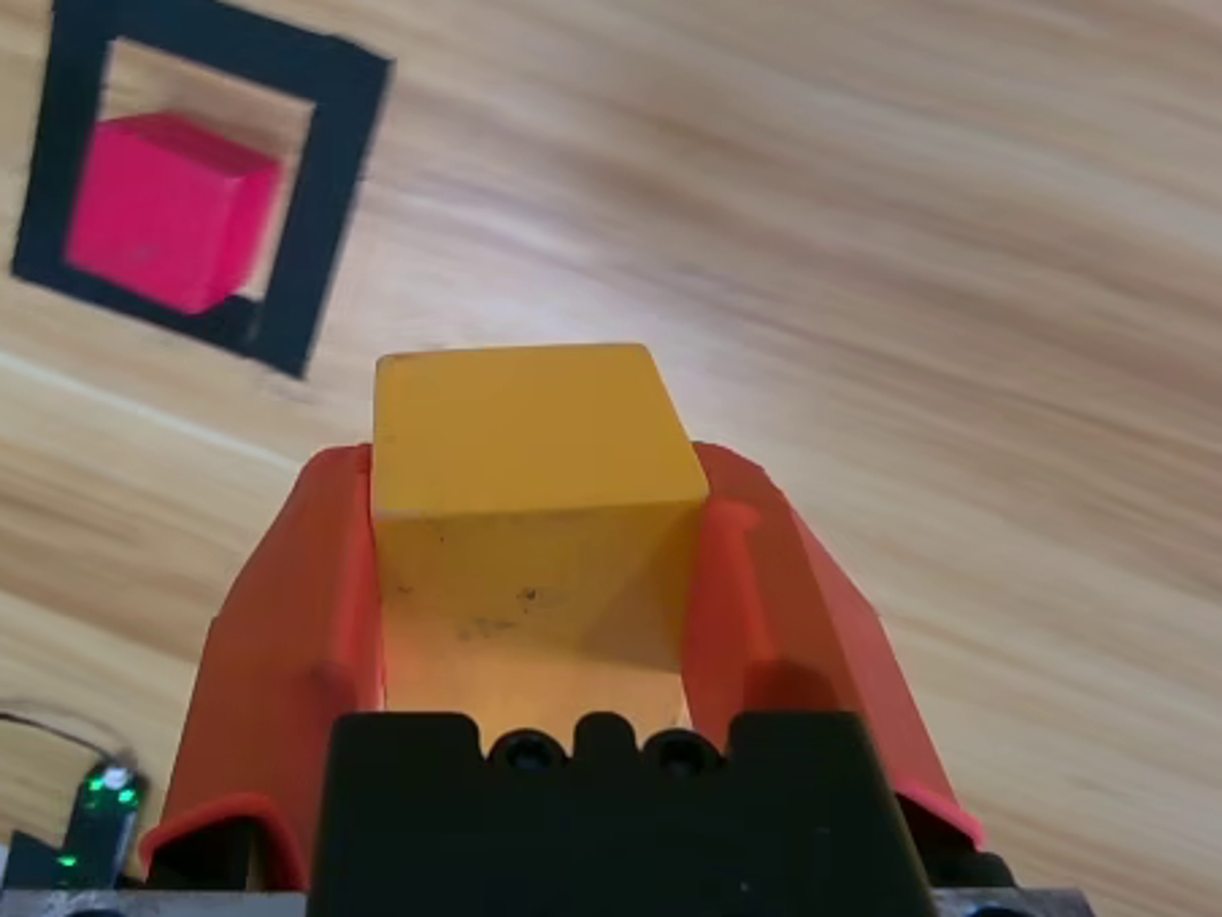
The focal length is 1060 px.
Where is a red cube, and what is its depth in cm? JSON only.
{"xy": [174, 198], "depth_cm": 27.8}
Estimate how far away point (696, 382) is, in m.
0.315
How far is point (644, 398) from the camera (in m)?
0.141
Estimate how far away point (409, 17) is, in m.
0.291
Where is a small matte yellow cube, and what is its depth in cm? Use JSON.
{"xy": [533, 482], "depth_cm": 12.9}
